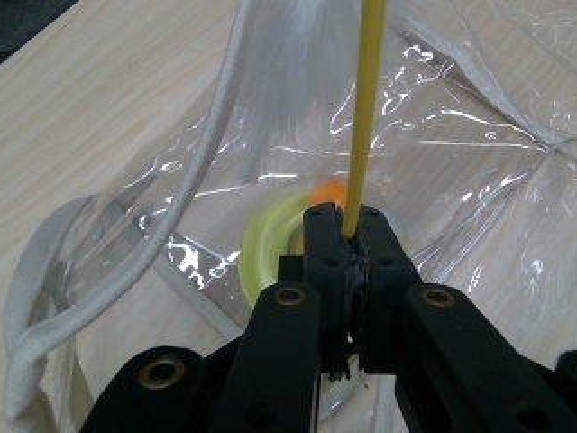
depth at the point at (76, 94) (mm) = 294
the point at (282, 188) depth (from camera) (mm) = 270
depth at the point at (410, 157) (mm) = 269
